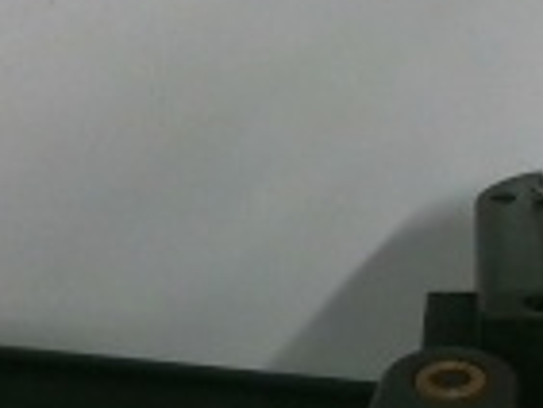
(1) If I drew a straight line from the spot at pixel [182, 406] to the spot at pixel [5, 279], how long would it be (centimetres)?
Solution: Approximately 3.8 centimetres.
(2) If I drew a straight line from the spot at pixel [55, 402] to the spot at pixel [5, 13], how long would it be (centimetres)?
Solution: Approximately 6.2 centimetres.
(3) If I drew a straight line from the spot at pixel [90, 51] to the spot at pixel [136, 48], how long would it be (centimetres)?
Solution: Approximately 0.6 centimetres.
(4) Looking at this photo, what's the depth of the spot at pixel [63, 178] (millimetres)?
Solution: Its depth is about 119 millimetres.
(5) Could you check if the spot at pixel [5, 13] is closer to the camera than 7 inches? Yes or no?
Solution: Yes.
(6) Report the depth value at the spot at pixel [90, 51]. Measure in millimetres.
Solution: Around 124 millimetres.
